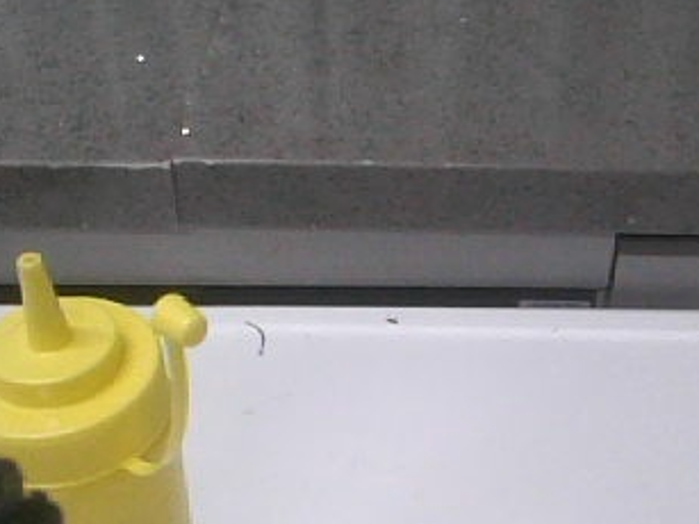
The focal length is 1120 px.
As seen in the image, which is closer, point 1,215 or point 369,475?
point 369,475

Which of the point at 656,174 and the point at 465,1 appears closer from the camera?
the point at 656,174

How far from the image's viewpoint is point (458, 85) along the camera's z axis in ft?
1.989

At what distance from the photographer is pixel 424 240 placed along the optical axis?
57.9 centimetres

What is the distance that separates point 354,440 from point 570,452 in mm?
100

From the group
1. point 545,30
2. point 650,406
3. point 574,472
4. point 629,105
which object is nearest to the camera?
point 574,472

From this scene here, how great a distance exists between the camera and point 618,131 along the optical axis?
56.5cm

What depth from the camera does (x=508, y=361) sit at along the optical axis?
0.566 metres

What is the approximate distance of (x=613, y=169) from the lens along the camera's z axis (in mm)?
538

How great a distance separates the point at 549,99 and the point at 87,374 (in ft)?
1.162

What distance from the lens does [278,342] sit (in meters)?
0.580

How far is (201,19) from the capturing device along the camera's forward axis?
0.674 m

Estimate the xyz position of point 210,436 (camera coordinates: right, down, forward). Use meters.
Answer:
(-0.065, 0.081, 0.528)

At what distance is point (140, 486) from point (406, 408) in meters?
0.232

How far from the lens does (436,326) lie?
0.588 meters

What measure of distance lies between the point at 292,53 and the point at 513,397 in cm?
23.5

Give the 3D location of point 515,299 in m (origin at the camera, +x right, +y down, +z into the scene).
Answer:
(0.090, 0.020, 0.603)

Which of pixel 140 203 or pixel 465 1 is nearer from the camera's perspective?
pixel 140 203

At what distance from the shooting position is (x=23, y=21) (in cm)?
67.3

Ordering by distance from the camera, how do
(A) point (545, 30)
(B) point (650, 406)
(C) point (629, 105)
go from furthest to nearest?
(A) point (545, 30) → (C) point (629, 105) → (B) point (650, 406)

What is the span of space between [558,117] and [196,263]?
0.204 metres

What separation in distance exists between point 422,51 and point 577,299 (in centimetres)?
16.7

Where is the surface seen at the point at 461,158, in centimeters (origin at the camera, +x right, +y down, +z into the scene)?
(5.5, -5.1, 54.6)
